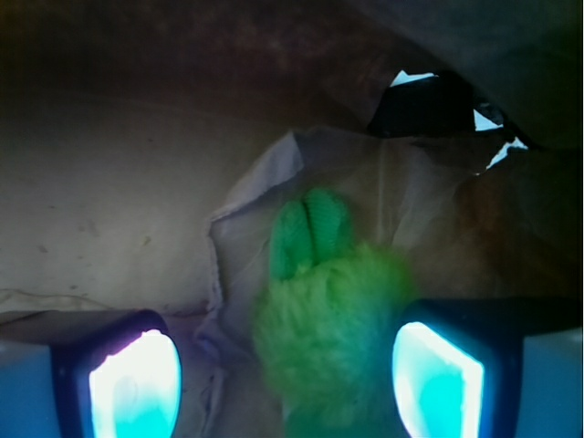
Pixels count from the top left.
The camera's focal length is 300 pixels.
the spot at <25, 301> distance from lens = 78 mm.
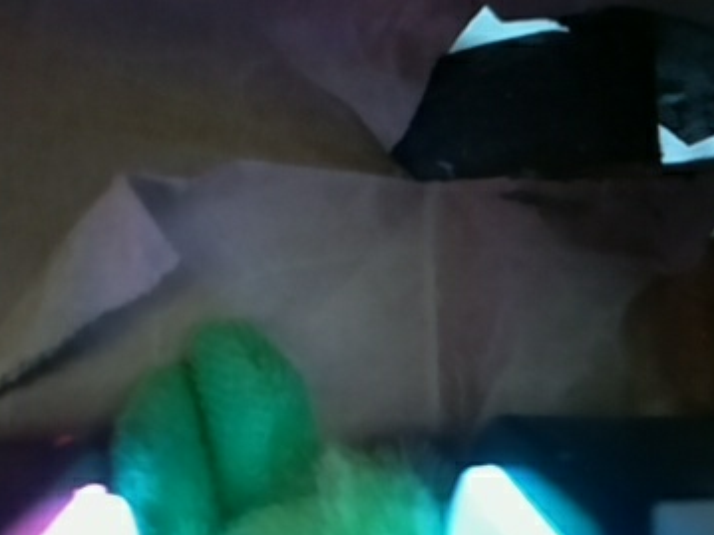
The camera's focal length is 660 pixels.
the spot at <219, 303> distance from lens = 79 mm.
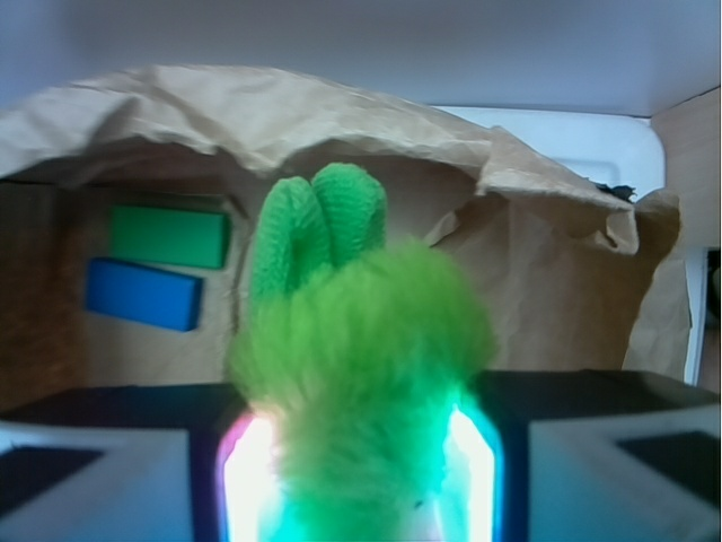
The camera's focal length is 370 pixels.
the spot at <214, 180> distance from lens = 209 mm.
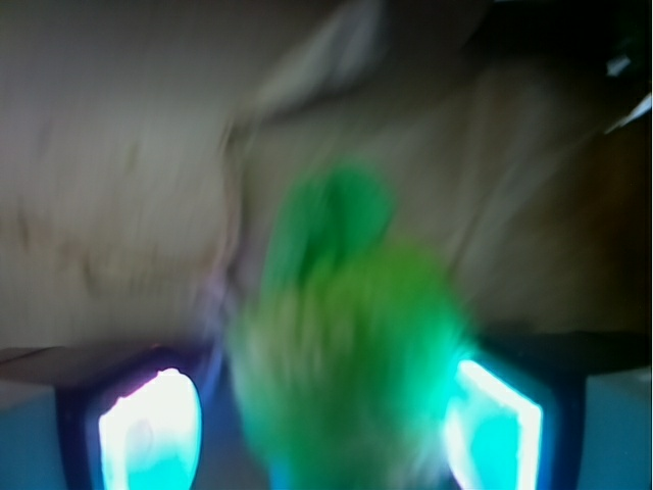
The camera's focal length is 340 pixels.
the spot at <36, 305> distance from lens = 62 mm.
